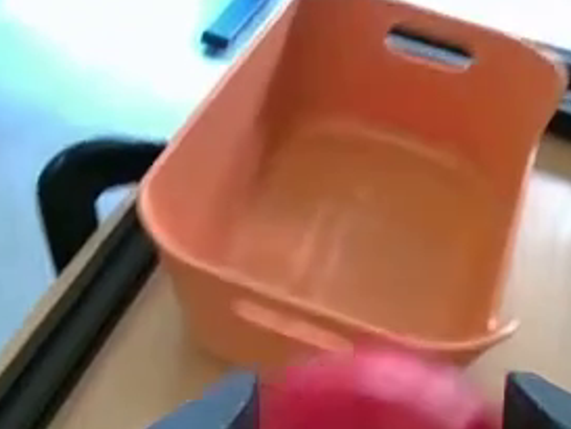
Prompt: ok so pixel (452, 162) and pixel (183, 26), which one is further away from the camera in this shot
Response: It's pixel (183, 26).

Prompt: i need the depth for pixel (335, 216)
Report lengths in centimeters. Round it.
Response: Maybe 35cm.

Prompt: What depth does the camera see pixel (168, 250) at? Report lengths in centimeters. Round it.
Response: Roughly 23cm.

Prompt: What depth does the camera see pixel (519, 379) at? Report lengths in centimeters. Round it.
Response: 10cm from the camera.

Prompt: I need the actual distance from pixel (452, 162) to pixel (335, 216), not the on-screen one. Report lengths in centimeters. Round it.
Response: It comes to 8cm.

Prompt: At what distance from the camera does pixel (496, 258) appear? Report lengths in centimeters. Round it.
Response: The camera is 29cm from pixel (496, 258).

